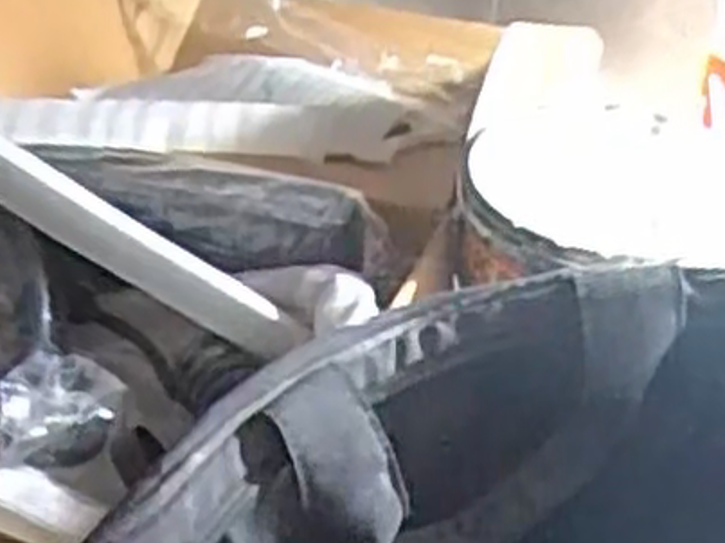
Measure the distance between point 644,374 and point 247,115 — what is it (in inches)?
16.75

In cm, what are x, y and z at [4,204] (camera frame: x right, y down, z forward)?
(-21.7, -4.1, 75.5)

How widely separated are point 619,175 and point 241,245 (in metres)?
0.24

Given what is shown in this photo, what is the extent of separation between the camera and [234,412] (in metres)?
0.42

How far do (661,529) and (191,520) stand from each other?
0.668 feet

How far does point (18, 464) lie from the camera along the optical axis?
0.67 metres

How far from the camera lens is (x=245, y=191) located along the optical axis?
0.76m

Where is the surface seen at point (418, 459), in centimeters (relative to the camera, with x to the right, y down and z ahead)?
(2.1, 7.3, 49.9)

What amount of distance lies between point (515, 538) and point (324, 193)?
0.953 feet

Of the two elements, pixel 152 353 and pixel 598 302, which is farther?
pixel 152 353

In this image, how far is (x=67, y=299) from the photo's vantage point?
2.479 feet

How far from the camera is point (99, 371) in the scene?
718 millimetres

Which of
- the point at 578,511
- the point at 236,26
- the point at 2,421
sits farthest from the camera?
the point at 236,26

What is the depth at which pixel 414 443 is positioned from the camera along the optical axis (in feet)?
1.63

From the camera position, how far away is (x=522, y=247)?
0.68 metres

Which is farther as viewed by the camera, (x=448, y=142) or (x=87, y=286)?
(x=448, y=142)

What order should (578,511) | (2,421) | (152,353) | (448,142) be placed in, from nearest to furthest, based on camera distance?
(578,511)
(2,421)
(152,353)
(448,142)

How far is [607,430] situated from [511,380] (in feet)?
0.13

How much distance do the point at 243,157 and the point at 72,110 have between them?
0.417 feet

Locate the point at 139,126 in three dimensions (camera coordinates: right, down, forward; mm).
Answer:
(-143, -93, 801)

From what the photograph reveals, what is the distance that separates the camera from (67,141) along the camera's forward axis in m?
0.80

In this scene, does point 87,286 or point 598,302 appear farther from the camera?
point 87,286

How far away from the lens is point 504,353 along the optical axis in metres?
0.49
